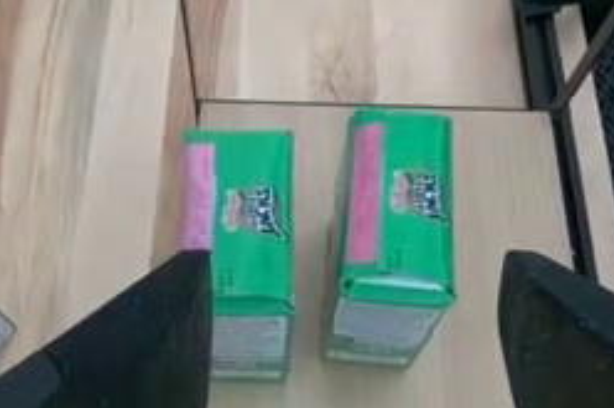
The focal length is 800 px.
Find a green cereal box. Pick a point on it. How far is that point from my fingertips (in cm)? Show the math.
Where the fingertips would meet: pixel (362, 287), depth: about 10.9 cm
Green cereal box: pixel (399, 268), depth: about 27.6 cm
Ahead = object depth - fingertip depth = 27.6 - 10.9 = 16.7 cm
Right of the fingertips: about 2.9 cm
Down from the fingertips: about 2.2 cm
Total distance = sqrt(ahead^2 + right^2 + down^2) = sqrt(16.7^2 + 2.9^2 + 2.2^2) = 17.1 cm
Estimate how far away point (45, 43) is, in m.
0.519
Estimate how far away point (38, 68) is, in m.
0.511
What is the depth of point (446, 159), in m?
0.296
